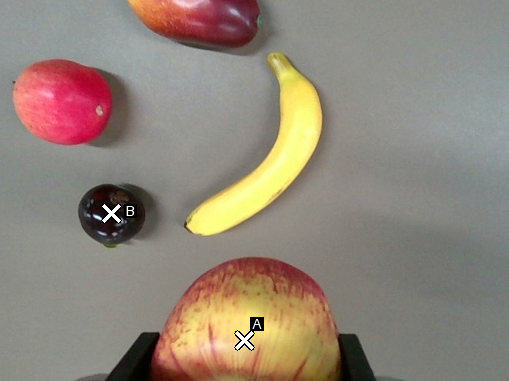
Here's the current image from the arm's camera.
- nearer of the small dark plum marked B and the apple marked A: the apple
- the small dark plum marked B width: 5.9 cm
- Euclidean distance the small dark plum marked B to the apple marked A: 28.8 cm
